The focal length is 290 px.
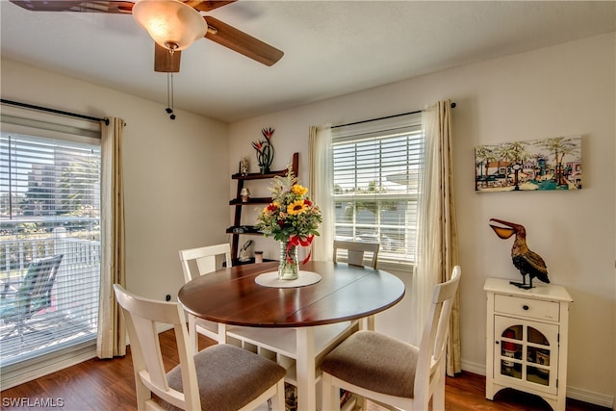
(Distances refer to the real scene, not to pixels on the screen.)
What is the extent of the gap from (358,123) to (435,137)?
0.73 metres

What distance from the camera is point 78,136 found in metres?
2.46

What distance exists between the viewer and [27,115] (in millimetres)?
2199

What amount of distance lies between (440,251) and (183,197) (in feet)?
8.87

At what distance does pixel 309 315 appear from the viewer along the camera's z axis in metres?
1.20

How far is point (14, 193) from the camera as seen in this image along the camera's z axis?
2.14m

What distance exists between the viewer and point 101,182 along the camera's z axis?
8.29ft

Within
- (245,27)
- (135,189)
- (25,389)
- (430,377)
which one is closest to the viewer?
(430,377)

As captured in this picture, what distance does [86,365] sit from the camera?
7.89 ft

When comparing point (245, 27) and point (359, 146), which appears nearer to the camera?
point (245, 27)

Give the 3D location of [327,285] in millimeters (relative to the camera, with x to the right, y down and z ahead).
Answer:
(113, 458, 1645)

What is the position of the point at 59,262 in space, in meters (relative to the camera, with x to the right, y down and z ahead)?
(-2.05, 0.47, 2.37)

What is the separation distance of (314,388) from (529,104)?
91.1 inches

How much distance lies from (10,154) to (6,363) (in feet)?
5.06

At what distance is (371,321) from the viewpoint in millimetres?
1919

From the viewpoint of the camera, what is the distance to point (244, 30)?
5.84 feet

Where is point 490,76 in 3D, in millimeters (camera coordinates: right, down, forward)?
(1383, -978, 2174)

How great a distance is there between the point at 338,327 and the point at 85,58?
2.57m

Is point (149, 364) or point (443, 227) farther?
point (443, 227)

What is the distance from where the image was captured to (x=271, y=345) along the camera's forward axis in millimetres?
1403

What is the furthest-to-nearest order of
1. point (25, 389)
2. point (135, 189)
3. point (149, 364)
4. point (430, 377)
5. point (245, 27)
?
1. point (135, 189)
2. point (25, 389)
3. point (245, 27)
4. point (430, 377)
5. point (149, 364)

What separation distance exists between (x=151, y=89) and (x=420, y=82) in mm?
2418

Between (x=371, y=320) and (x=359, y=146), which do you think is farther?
(x=359, y=146)
